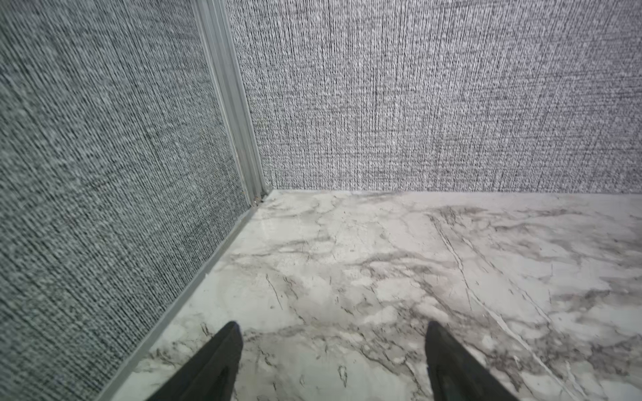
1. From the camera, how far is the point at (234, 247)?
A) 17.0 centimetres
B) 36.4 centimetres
B
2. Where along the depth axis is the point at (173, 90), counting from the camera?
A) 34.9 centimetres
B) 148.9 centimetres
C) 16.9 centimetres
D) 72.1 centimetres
A
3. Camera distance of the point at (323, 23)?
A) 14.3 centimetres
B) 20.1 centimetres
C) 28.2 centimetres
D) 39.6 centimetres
D
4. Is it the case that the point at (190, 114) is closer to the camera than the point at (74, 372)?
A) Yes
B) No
B
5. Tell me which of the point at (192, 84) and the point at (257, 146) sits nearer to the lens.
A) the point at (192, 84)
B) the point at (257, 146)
A
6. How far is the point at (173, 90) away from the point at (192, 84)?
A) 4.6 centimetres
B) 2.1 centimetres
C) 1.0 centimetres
A
